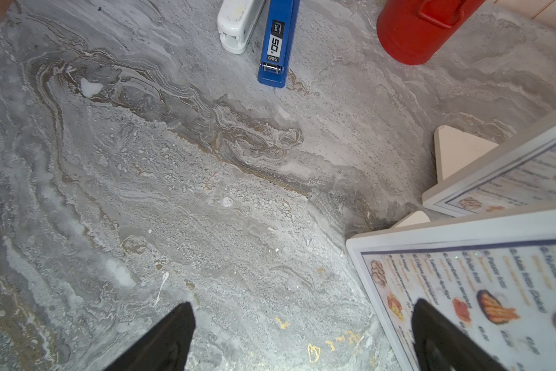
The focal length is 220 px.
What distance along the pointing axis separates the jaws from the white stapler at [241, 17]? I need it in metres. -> 0.215 m
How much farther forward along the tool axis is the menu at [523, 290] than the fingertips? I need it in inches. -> 0.7 in
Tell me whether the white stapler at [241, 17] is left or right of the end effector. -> Left
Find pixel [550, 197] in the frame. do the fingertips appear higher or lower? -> Lower
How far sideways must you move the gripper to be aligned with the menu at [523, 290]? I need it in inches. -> Right: 4.6 in
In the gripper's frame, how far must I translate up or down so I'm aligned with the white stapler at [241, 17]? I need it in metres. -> Up: 0.127 m
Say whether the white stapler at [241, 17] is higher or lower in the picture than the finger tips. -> Higher
